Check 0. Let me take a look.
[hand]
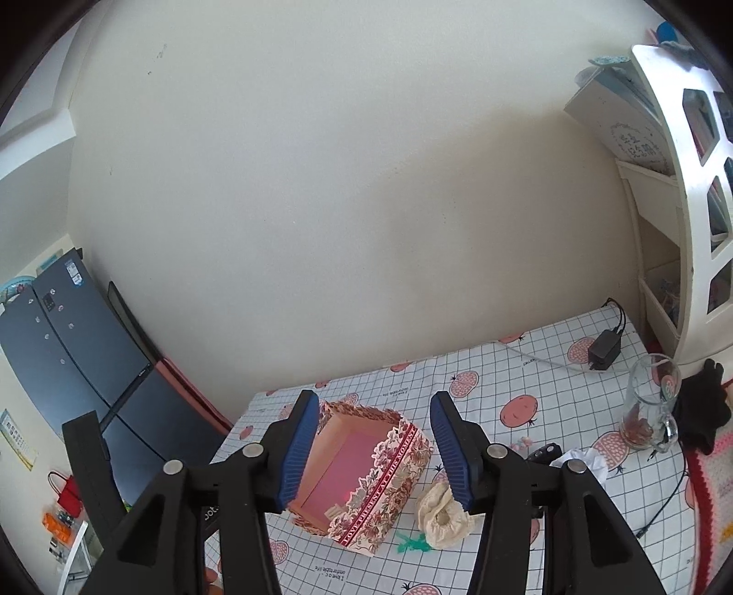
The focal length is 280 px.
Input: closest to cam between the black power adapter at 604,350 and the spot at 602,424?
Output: The spot at 602,424.
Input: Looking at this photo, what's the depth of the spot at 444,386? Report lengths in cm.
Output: 58.1 cm.
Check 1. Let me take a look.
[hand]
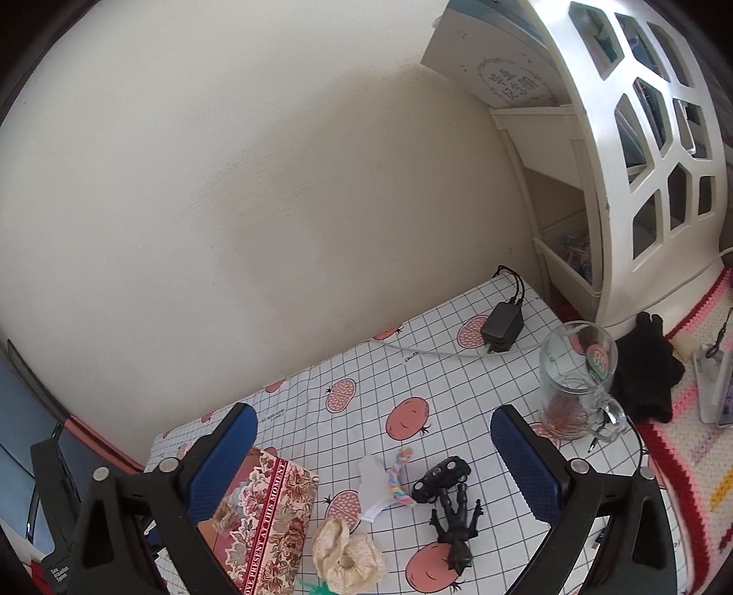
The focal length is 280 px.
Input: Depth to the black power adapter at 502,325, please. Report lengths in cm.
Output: 37.2 cm.
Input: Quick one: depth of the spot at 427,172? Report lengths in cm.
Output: 42.9 cm.
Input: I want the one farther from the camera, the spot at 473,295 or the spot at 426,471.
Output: The spot at 473,295.
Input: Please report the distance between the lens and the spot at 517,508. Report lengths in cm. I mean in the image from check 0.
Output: 6.3 cm.
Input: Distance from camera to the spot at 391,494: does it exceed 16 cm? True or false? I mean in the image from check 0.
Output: True.
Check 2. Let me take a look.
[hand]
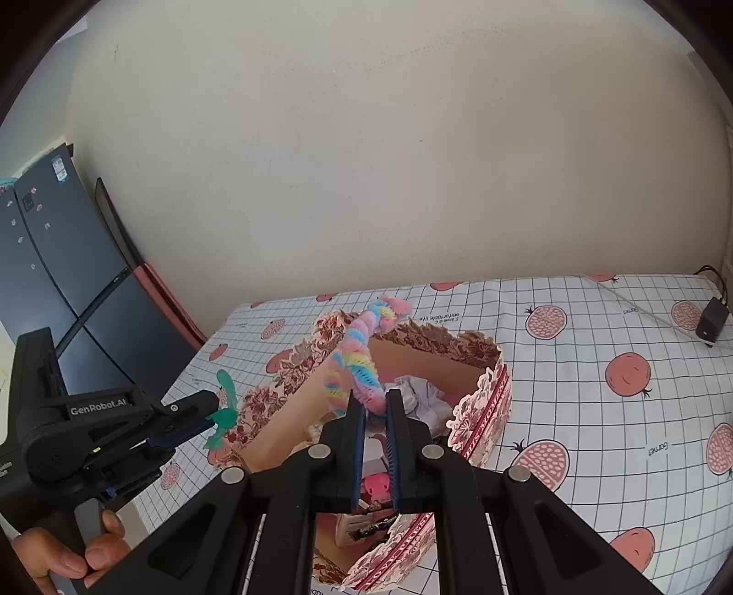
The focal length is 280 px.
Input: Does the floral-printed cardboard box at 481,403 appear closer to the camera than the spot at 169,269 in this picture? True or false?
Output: True.
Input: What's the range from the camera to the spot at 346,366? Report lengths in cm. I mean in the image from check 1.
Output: 54.3 cm.
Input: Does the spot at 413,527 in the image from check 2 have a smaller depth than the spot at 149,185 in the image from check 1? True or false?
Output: True.
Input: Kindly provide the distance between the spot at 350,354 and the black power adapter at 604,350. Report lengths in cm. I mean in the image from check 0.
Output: 65.2 cm.
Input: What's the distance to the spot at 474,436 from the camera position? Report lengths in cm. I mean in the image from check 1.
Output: 31.9 cm.
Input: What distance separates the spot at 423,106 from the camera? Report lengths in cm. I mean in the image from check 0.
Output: 41.9 cm.
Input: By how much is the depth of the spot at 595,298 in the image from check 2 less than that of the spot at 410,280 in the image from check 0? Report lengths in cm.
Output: 31.7 cm.
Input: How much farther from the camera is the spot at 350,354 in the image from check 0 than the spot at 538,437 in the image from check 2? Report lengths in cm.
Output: 57.9 cm.
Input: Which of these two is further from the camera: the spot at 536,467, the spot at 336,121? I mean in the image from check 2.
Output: The spot at 336,121.
